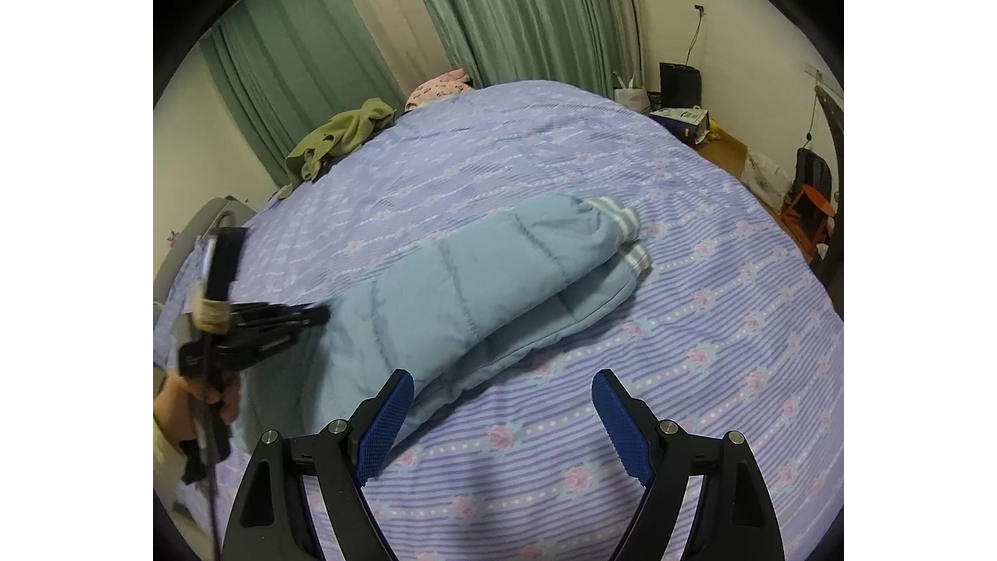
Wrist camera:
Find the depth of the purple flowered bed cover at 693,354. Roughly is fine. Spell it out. seventeen centimetres
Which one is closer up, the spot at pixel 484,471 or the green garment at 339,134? the spot at pixel 484,471
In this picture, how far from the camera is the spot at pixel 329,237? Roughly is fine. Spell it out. forty centimetres
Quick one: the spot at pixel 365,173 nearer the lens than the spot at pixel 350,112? yep
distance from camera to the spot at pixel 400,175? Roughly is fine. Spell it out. forty-six centimetres
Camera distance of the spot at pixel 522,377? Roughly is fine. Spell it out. twenty centimetres
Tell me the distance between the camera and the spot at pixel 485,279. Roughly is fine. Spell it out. nineteen centimetres
